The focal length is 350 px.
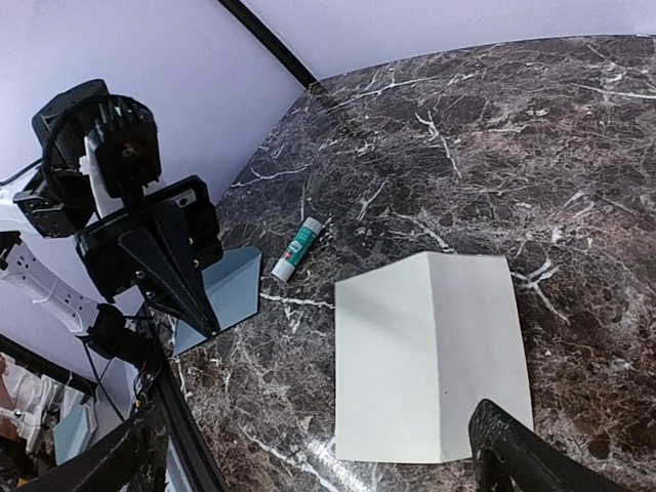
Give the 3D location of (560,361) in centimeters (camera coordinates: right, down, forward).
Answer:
(16.9, 8.0, 19.7)

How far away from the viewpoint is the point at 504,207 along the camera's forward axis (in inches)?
11.68

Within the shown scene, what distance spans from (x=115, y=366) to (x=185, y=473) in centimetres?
46.6

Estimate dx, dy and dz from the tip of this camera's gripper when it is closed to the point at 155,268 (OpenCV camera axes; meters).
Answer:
(-0.095, -0.040, 0.096)

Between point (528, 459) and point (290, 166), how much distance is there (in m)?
0.62

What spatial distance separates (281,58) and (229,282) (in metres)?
0.64

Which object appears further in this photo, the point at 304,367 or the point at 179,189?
the point at 304,367

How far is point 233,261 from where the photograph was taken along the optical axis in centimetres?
57.4

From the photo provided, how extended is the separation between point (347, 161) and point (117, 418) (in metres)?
0.66

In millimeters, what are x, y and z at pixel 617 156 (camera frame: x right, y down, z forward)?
(272, -83, 232)

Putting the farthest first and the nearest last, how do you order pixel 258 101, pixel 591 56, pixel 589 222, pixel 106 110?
pixel 258 101 > pixel 591 56 > pixel 589 222 > pixel 106 110

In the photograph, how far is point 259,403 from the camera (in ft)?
1.20

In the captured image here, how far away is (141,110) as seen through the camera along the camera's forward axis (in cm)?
15.4

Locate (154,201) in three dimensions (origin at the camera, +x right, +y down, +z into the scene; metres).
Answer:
(-0.111, -0.031, 0.219)

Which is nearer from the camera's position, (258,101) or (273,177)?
(273,177)

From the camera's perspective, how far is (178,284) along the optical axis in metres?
0.19

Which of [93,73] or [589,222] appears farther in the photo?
[93,73]

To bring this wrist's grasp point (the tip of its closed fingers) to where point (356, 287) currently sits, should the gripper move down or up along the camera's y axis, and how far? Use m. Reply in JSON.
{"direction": "up", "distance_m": 0.023}

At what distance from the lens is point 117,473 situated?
6.3cm

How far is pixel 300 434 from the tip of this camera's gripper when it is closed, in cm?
25.0

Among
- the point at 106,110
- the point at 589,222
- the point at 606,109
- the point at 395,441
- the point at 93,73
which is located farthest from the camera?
the point at 93,73

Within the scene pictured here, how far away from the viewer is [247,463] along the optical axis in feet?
1.07

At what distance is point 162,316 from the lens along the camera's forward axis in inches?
26.54

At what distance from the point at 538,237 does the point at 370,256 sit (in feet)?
0.59

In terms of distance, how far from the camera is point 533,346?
0.22 m

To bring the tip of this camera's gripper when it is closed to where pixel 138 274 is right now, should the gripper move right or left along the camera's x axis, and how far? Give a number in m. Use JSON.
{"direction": "left", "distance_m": 0.114}

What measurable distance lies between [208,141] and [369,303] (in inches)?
27.86
